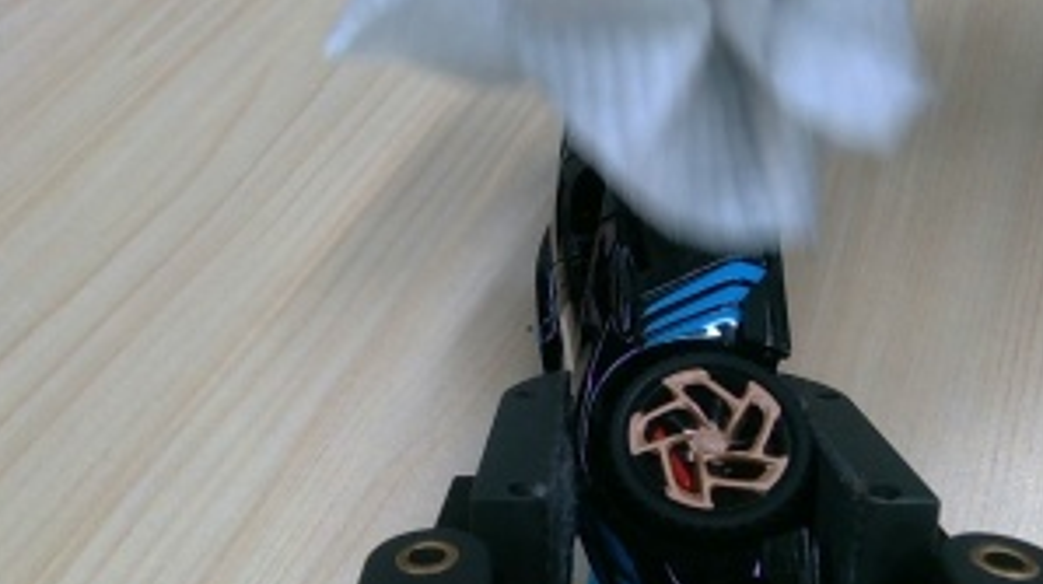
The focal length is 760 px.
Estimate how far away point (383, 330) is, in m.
0.173
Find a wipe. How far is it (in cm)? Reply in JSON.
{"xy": [712, 68], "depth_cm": 8.0}
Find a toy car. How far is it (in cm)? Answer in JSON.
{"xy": [659, 312], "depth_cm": 9.4}
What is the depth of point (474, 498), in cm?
7.4
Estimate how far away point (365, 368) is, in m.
0.168
